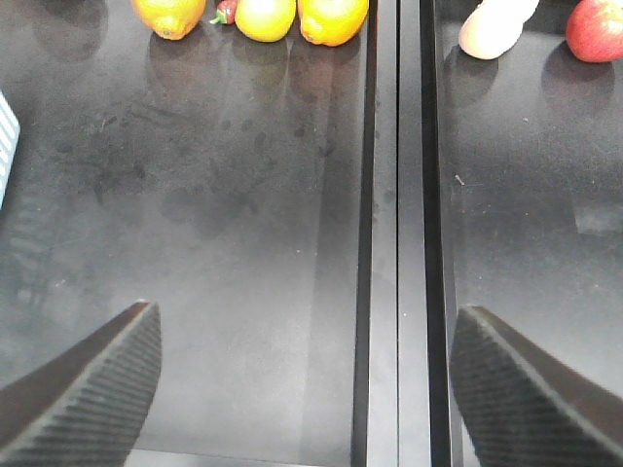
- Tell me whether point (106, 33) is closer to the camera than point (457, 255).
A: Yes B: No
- B
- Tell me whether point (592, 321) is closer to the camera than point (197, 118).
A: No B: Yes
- B
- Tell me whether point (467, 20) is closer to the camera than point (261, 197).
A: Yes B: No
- B
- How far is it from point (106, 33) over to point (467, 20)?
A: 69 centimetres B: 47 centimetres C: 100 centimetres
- B
